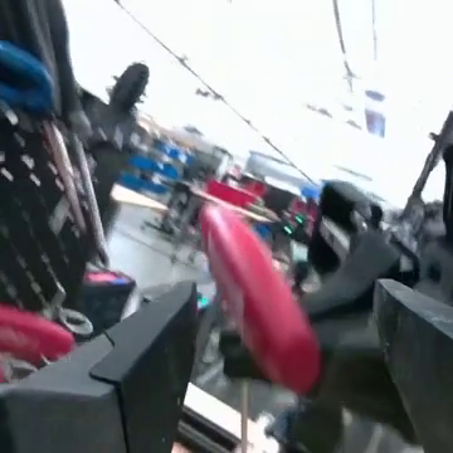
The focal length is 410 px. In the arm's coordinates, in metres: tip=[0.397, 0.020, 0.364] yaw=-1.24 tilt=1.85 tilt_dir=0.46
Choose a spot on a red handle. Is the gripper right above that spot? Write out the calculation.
Red handle: at (252, 296)
Going straight down, the gripper lands at: (279, 329)
Gap right in the picture ≈ -0.010 m
Gap up in the picture ≈ 0.005 m
Picture right, in the arm's axes = (cos(yaw), sin(yaw)) = (cos(-1.24), sin(-1.24)) = (0.325, -0.946)
Picture up, in the arm's axes = (-sin(yaw), cos(yaw)) = (0.946, 0.325)
Move = gap right × picture right + gap up × picture up = -0.010 × (0.325, -0.946) + 0.005 × (0.946, 0.325) = (0.001, 0.011) m
New position = tip + move = (0.397, 0.020) + (0.001, 0.011) = (0.398, 0.031) m
Distance to move = √(0.001² + 0.011²) = 0.011 m
Lined up (within 0.02 m)? 0.011 < 0.02, so yes
